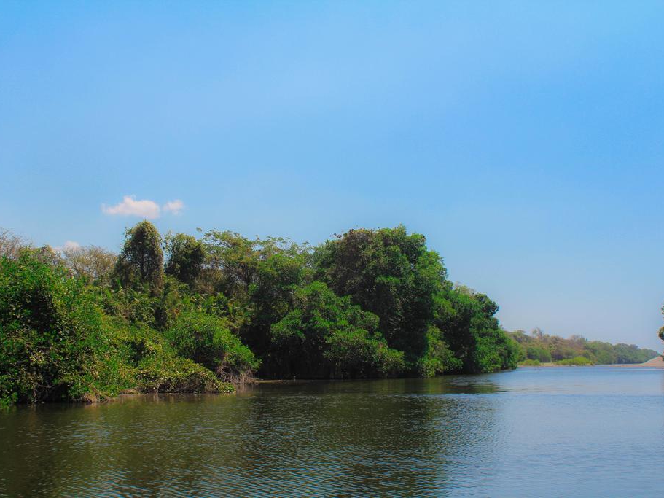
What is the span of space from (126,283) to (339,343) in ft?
65.9

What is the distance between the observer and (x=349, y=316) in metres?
47.0

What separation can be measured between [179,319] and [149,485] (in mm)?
28226

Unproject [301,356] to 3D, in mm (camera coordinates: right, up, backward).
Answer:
(-2614, -9154, -48291)

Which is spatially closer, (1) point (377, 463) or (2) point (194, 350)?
(1) point (377, 463)

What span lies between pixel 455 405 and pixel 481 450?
1110cm

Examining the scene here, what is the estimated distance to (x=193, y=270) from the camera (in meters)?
53.8

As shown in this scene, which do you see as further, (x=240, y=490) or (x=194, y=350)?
(x=194, y=350)

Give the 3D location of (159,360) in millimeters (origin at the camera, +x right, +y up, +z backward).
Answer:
(-9922, -6442, -32447)

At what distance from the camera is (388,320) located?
50.8m

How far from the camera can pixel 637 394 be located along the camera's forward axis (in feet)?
106

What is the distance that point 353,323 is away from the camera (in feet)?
155

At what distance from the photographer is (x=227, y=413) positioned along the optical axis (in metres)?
21.7

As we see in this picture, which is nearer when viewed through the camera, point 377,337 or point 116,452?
point 116,452

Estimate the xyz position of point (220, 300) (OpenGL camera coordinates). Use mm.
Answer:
(-9853, -4521, -49829)

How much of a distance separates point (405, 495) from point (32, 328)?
19880 millimetres

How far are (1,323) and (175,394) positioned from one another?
11.1 m

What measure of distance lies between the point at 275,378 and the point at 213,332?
13.3 meters

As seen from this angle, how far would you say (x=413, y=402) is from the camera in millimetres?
26226

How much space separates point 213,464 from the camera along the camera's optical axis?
12647 millimetres

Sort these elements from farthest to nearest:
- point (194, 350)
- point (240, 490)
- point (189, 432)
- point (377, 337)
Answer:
point (377, 337) → point (194, 350) → point (189, 432) → point (240, 490)

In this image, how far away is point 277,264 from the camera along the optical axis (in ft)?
160

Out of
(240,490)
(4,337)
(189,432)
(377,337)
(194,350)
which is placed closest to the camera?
(240,490)
